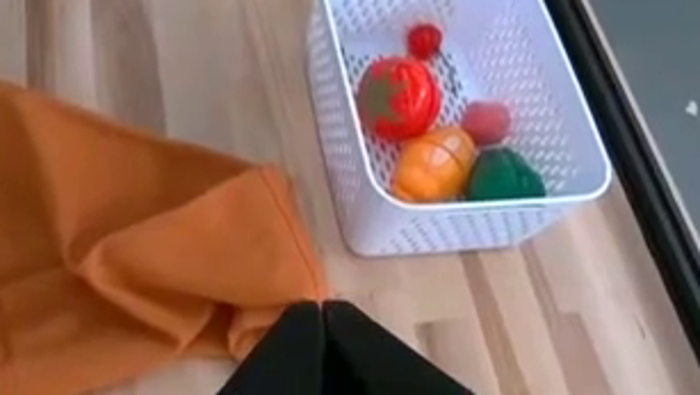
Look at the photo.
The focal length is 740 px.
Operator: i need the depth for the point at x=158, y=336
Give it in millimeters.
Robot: 388 millimeters
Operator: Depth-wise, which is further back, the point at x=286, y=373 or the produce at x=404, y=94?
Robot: The produce at x=404, y=94
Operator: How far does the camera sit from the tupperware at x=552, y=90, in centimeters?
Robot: 48.4 centimeters
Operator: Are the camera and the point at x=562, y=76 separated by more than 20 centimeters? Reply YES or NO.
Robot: YES
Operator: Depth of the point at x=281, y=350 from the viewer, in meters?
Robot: 0.086 meters
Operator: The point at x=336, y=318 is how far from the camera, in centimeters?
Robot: 10.0 centimeters
